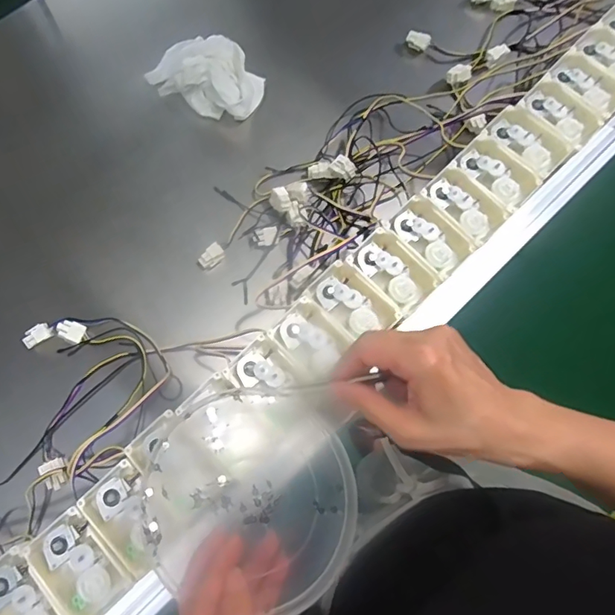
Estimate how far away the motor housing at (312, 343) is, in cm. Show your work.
Endpoints: (285, 314), (334, 367)
True size ≈ 6.5 cm
Size in pixels = √((334 - 285)² + (367 - 314)²) = 72 px
Focal length ≈ 470 px
Depth = focal length · true size / size in pixels = 470 · 6.5 / 72 = 42.4 cm
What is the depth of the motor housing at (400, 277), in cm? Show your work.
Endpoints: (366, 239), (423, 298)
True size ≈ 7.8 cm
Size in pixels = √((423 - 366)² + (298 - 239)²) = 82 px
Depth = focal length · true size / size in pixels = 470 · 7.8 / 82 = 44.7 cm
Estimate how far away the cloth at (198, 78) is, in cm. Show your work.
Endpoints: (145, 78), (264, 78)
True size ≈ 17.3 cm
Size in pixels = 264 - 145 = 119 px
Depth = focal length · true size / size in pixels = 470 · 17.3 / 119 = 68.3 cm
